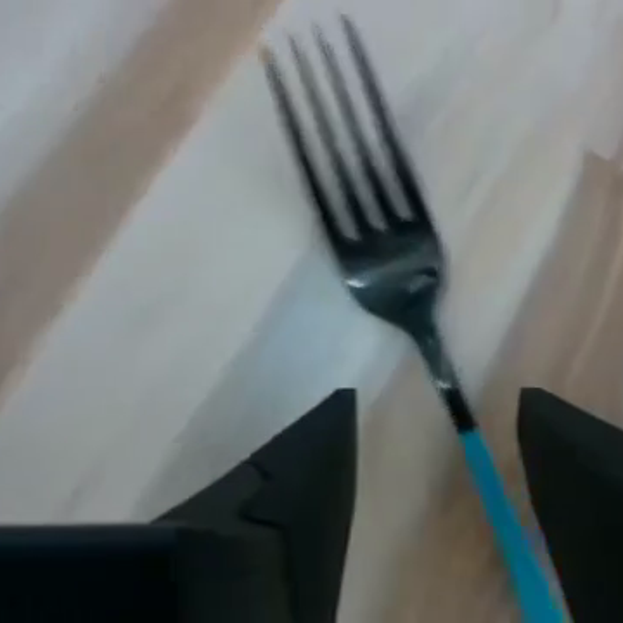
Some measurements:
<question>If you rotated the image a full 360 degrees, which side of the fork at column 388, row 250 would the turquoise-blue handle at column 530, row 596 be on, left or right?</question>
<answer>right</answer>
<question>If a sheet slid horizontally across the camera's lens and covered the fork at column 388, row 250 before the turquoise-blue handle at column 530, row 596, which side did it come in from, right or left?</question>
<answer>left</answer>
<question>If the gripper ignored the item closer to the image's bottom edge, which of the turquoise-blue handle at column 530, row 596 or the fork at column 388, row 250 would it pick?</question>
<answer>the fork</answer>
